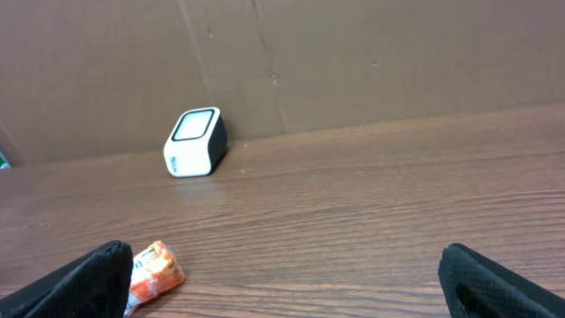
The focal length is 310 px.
Input: How far must the end effector move forward until its tips are level with the orange packet seen at (x=158, y=275) (mm)? Roughly is fine.
Output: 157 mm
Input: I need to line up with the orange packet seen at (x=158, y=275). How far sideways (mm)? Roughly is fine.
Output: left by 138 mm
